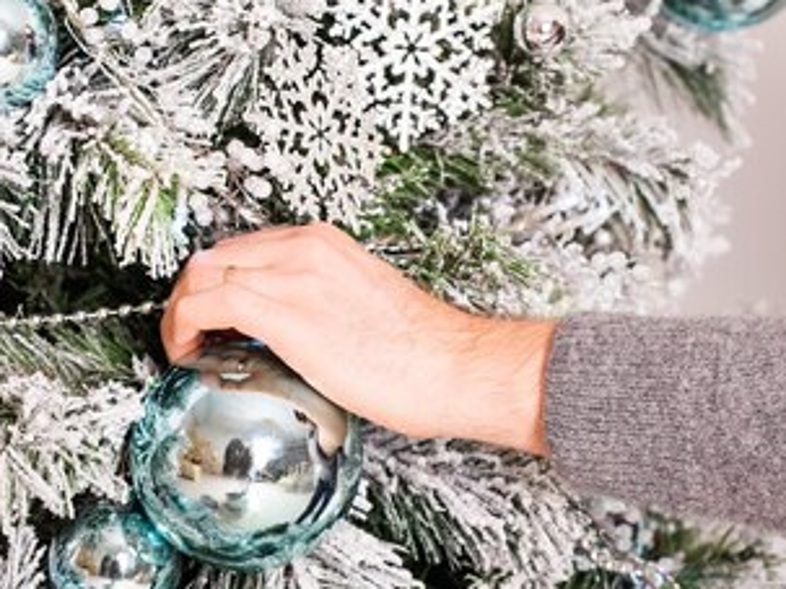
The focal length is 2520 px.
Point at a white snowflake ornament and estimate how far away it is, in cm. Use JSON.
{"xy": [418, 42], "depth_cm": 121.0}
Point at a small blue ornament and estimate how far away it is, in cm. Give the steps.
Pixel: (245, 460)
Edges: (146, 408), (346, 512)
Apparent span = √((346 − 146)² + (512 − 408)²) = 225 px
Actual span ≈ 10.4 cm
Depth = focal length × actual span ÷ apparent span = 2520 × 10.4 ÷ 225 = 116.5 cm
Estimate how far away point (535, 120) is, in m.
1.263
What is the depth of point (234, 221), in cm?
122.5
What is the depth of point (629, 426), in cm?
116.1
